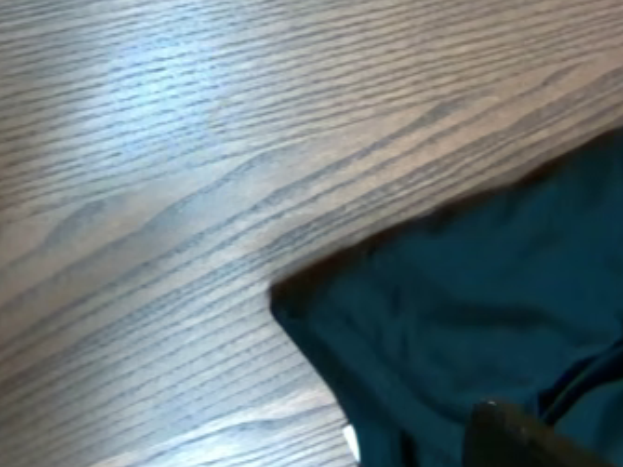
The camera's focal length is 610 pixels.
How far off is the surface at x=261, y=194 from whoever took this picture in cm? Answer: The depth is 28.6 cm.
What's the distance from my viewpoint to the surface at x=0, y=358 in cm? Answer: 25.2 cm from the camera.
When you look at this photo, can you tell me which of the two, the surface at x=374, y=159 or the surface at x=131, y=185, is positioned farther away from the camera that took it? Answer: The surface at x=374, y=159 lies farther out.
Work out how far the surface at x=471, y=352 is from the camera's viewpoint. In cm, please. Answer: Its depth is about 31.4 cm.
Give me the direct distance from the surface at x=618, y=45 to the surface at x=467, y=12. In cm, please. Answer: Close to 9.7 cm.
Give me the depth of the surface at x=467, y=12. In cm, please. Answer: Estimated at 31.2 cm.
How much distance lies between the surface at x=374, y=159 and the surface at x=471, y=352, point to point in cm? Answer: I get 10.7 cm.
